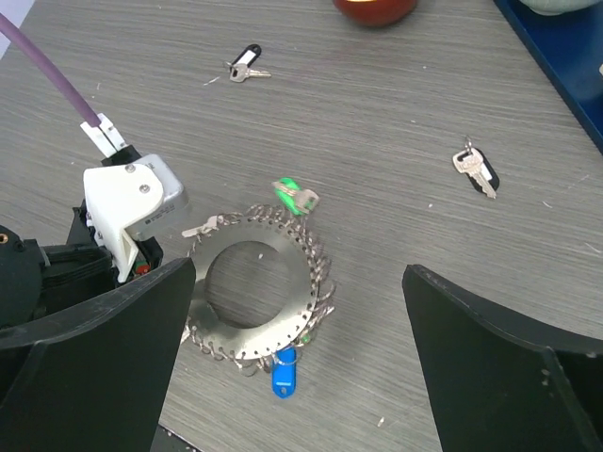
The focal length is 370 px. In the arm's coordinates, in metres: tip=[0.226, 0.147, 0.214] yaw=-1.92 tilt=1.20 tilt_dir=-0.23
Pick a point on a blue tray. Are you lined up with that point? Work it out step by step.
Blue tray: pixel (563, 42)
Spot straight below the gripper: (365, 310)
Gap right in the image: about 0.199 m
Gap up in the image: about 0.242 m
Image right, in the arm's axes = (cos(yaw), sin(yaw)) = (cos(-1.92), sin(-1.92)) = (-0.342, -0.940)
Image up, in the arm's axes = (-sin(yaw), cos(yaw)) = (0.940, -0.342)
Move = gap right * image right + gap up * image up = 0.199 * (-0.342, -0.940) + 0.242 * (0.940, -0.342) = (0.159, -0.270) m
Target = tip + move = (0.226, 0.147) + (0.159, -0.270) = (0.385, -0.123) m
Distance to move = sqrt(0.159^2 + (-0.270)^2) = 0.313 m
Lined up (within 0.02 m)? 0.313 >= 0.02, so no
